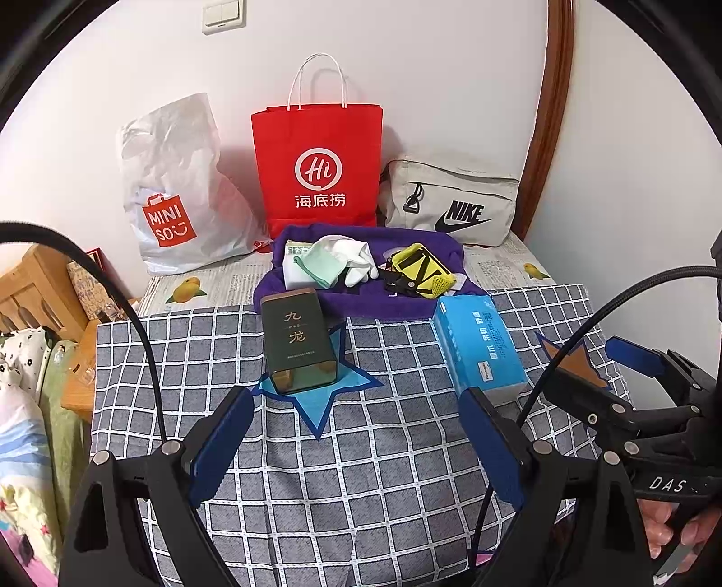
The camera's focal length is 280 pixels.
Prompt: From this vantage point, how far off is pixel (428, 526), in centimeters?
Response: 23.3

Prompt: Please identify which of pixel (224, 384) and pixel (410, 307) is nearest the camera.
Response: pixel (224, 384)

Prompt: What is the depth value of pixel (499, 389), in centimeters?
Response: 29.7

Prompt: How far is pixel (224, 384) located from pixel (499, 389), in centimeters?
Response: 35.6

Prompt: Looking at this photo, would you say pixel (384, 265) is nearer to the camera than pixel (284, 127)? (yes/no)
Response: no

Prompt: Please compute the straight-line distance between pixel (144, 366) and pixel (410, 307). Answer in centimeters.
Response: 43.3

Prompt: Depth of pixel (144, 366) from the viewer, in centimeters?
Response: 33.6

